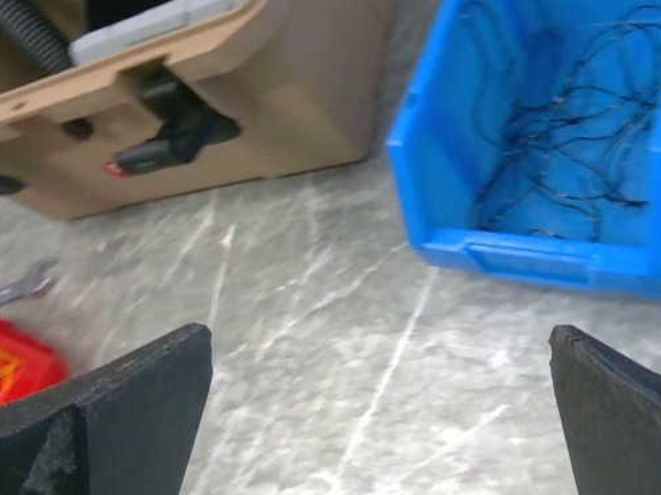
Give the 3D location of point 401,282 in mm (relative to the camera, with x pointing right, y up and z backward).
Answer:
(53, -26, -416)

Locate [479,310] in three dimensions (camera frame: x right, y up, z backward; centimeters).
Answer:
(9.9, -4.2, -37.3)

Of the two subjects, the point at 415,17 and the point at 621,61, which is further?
the point at 415,17

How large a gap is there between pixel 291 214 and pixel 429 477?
0.254 m

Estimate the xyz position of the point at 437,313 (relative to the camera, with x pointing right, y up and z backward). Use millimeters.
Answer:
(74, -45, -389)

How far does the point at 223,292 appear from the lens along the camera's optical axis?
1.676 feet

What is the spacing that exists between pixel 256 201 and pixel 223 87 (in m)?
0.157

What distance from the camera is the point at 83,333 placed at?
23.14 inches

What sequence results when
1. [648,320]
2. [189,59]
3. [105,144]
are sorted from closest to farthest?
[648,320] → [189,59] → [105,144]

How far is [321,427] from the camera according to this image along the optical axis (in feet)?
1.306

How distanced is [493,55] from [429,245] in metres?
0.150

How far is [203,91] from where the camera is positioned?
1.277 ft

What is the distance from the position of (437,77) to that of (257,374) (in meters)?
0.255

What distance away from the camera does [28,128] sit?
48.1 cm

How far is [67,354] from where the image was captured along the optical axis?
1.924ft

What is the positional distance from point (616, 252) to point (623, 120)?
0.134 meters

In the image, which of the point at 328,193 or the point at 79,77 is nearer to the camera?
the point at 79,77

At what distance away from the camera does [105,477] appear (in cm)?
10.0

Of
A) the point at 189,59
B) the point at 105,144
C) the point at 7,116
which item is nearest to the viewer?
the point at 189,59

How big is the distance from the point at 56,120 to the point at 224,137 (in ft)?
0.436

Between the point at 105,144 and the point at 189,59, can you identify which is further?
the point at 105,144

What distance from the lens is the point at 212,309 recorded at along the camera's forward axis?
508 mm

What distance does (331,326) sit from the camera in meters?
0.432
